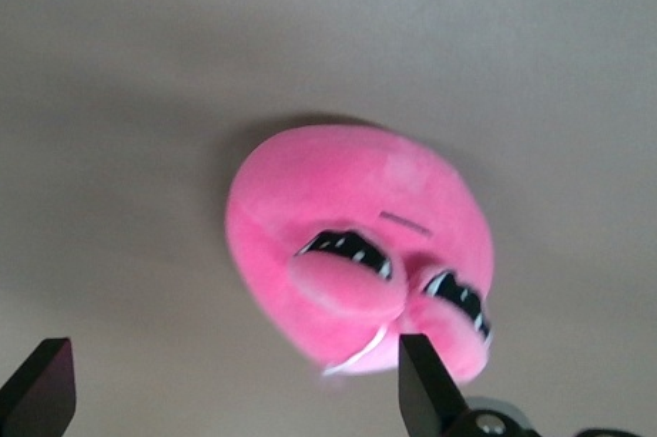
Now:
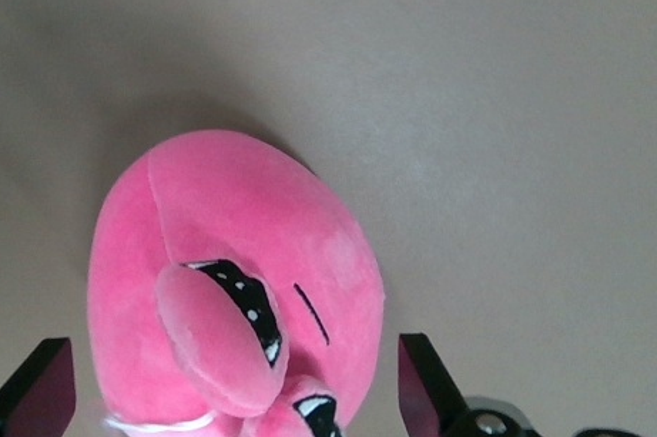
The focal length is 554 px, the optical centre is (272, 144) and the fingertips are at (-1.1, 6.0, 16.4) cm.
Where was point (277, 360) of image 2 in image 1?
[392, 273]
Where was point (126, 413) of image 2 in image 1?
[334, 359]
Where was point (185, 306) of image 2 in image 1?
[313, 279]
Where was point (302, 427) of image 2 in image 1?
[437, 301]
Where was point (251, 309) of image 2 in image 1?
[356, 252]
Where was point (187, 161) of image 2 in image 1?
[259, 181]
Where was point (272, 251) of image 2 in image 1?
[351, 202]
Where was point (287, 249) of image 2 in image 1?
[360, 194]
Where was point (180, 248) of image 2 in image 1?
[291, 241]
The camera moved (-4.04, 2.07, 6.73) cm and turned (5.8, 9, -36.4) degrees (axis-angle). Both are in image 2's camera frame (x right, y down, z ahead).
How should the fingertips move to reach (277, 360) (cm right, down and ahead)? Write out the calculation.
Match in image 1: (392, 273)
Lens distortion: small
Corrected for the turn = (392, 273) rotated by (-5.8, -9, 36.4) degrees = (192, 350)
Parallax in x = 192 - 277 = -85 px
Pixels from centre = 192 - 272 = -80 px
Depth = (focal length * move right - pixels from centre * move ahead) / parallax = (554 * (-4.04) - (-80) * 6.73) / (-85) = (-2238.16 - (-538.4)) / (-85) = -1699.76 / (-85) = 20.0 cm
Right of the camera = (x - centre x) * depth / focal length = (277 - 272) * 20.0 / 554 = 0.2 cm
Down from the camera = (y - centre y) * depth / focal length = (360 - 144) * 20.0 / 554 = 7.8 cm
From the fingertips = (right, down, depth) - fingertips = (0.2, 7.8, 20.0) - (-1.1, 6.0, 16.4) = (1.3, 1.8, 3.6) cm
Between the fingers? no
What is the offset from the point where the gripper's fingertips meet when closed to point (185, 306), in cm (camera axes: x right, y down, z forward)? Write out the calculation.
Match in image 1: (313, 279)
Lens distortion: small
Corrected for the turn = (313, 279) rotated by (-5.8, -9, 36.4) degrees = (122, 309)
Parallax in x = 122 - 185 = -63 px
Pixels from centre = 122 - 272 = -150 px
Depth = (focal length * move right - pixels from centre * move ahead) / parallax = (554 * (-4.04) - (-150) * 6.73) / (-63) = (-2238.16 - (-1009.5)) / (-63) = -1228.66 / (-63) = 19.5 cm
Right of the camera = (x - centre x) * depth / focal length = (185 - 272) * 19.5 / 554 = -3.1 cm
Down from the camera = (y - centre y) * depth / focal length = (306 - 144) * 19.5 / 554 = 5.7 cm
From the fingertips = (right, down, depth) - fingertips = (-3.1, 5.7, 19.5) - (-1.1, 6.0, 16.4) = (-2.0, -0.3, 3.1) cm
Between the fingers? no
